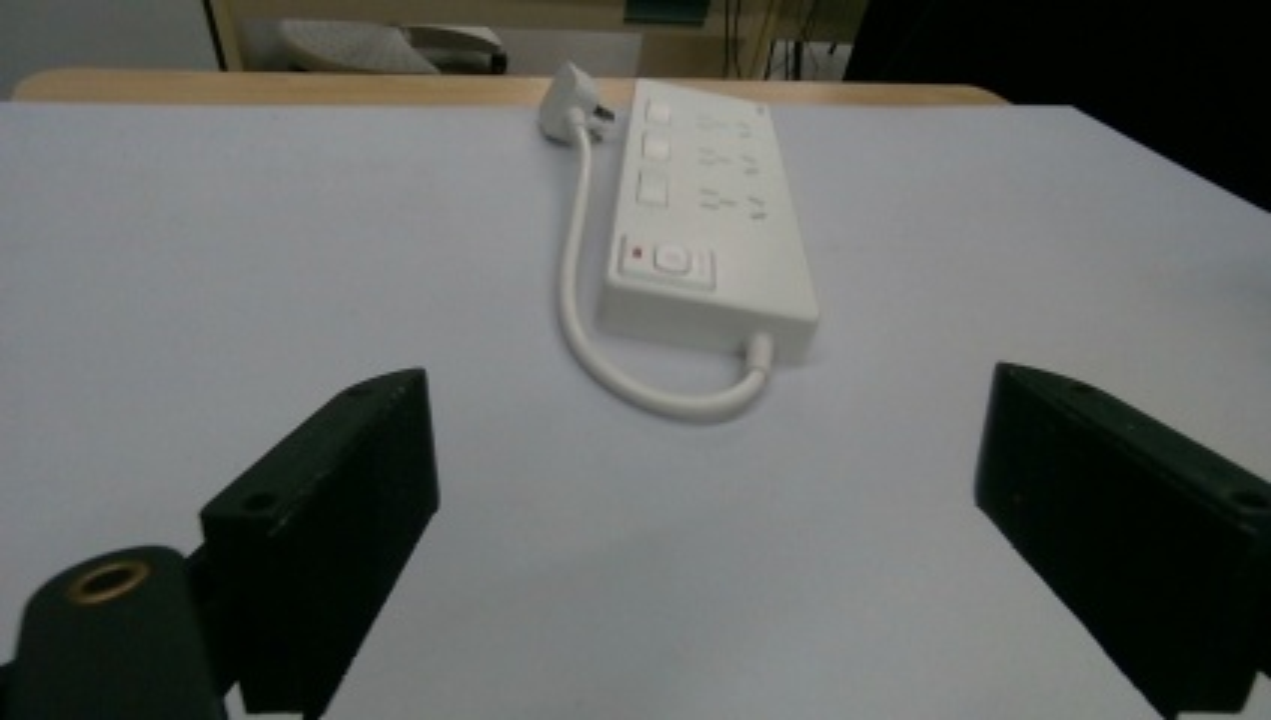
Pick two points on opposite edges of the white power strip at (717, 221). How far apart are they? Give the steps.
Actual size ≈ 8.3 cm
Edges: (618, 205), (799, 234)
Size in the image = √((799 − 618)² + (234 − 205)²) = 183 px
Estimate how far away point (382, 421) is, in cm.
8.3
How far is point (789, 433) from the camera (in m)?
0.239
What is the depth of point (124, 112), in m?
0.316
